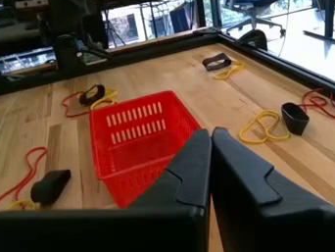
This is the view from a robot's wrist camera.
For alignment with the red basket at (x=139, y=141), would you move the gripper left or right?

left

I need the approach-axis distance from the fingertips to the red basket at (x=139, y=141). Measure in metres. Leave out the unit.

0.282

